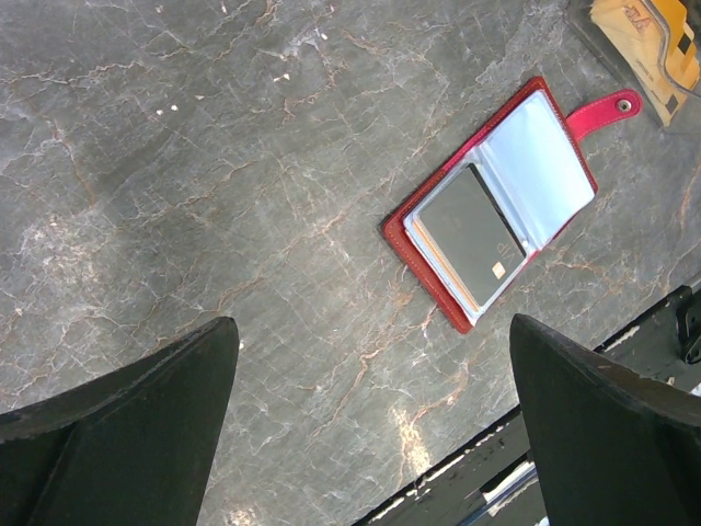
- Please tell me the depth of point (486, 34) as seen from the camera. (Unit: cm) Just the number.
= 30.0
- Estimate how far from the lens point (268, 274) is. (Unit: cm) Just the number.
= 27.4
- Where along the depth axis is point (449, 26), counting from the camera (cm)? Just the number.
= 28.9
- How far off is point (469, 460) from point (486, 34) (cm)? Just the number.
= 30.8
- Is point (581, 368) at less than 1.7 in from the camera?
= nope
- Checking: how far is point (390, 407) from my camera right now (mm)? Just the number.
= 324
